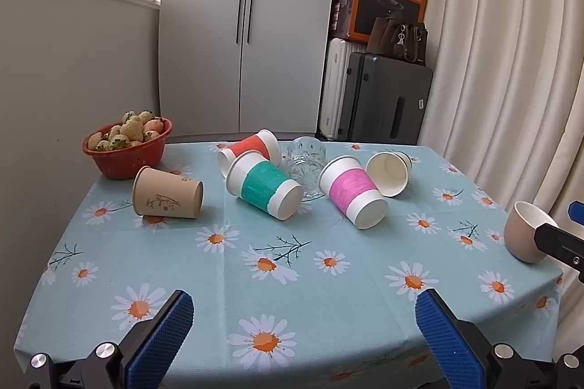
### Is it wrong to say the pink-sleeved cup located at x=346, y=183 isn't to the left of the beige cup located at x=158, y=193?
no

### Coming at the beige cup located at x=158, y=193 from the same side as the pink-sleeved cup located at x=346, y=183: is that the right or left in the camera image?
right

